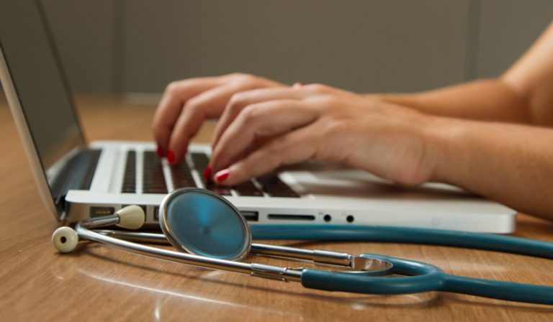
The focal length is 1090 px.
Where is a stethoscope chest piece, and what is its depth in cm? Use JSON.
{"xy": [204, 224], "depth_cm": 48.5}
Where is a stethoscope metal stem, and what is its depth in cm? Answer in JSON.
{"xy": [277, 251], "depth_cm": 49.5}
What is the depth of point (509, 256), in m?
0.53
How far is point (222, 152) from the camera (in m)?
0.64
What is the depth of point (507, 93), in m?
0.92
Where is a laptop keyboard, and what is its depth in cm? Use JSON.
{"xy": [189, 181], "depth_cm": 64.8}
